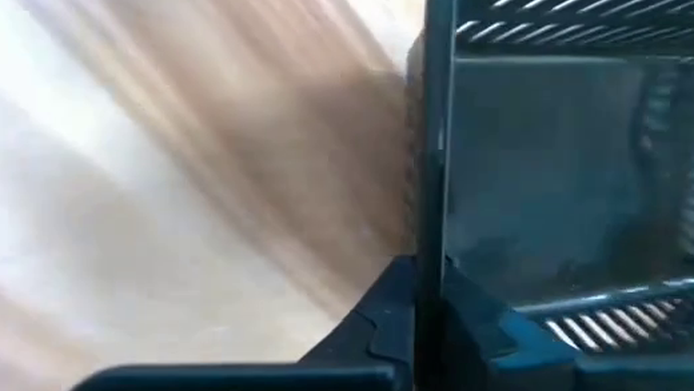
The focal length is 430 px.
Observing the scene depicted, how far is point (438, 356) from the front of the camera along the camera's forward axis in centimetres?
8.2

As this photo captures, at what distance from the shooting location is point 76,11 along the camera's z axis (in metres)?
0.104

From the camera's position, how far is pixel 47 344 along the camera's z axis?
0.119 m

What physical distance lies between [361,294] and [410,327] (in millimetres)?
77

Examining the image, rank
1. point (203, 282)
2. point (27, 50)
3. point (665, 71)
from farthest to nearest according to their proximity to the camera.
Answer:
point (665, 71) → point (203, 282) → point (27, 50)

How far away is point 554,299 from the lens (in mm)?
162

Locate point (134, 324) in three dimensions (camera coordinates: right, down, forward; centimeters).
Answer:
(-5.9, 3.6, 12.4)

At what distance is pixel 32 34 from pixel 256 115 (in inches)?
2.05

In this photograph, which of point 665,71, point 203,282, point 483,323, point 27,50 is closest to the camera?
point 483,323

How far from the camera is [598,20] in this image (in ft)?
0.368

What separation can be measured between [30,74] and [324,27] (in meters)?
0.071

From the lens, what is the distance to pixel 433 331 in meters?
0.081

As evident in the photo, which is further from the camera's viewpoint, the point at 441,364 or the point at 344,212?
the point at 344,212

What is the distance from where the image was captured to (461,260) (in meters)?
0.149

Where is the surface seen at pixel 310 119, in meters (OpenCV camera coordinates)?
(-0.010, -0.022, 0.125)

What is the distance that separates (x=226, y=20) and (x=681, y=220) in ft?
0.605

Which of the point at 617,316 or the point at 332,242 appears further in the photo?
the point at 617,316

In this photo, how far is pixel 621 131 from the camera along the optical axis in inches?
5.96

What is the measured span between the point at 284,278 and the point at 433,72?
0.283 ft

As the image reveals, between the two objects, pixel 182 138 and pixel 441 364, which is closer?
pixel 441 364

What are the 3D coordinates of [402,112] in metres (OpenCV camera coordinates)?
(0.017, -0.026, 0.133)

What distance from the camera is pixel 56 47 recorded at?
0.104m
